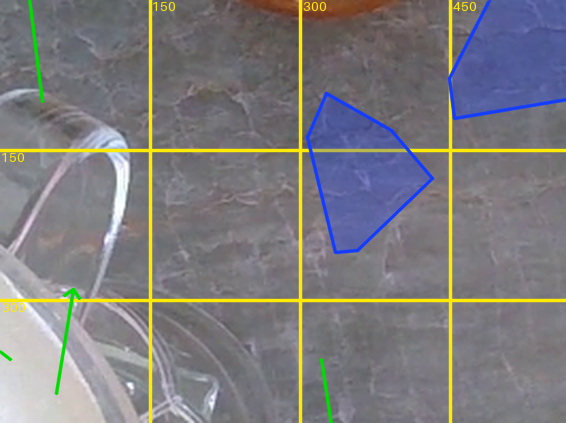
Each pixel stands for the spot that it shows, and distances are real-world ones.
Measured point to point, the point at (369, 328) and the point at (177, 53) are 10.9 centimetres apart.
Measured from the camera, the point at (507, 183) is 26.6 centimetres away.
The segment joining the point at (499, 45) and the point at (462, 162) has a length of 4.1 centimetres.
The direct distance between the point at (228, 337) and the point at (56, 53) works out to 10.8 centimetres.
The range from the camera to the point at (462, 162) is 26.8 centimetres.
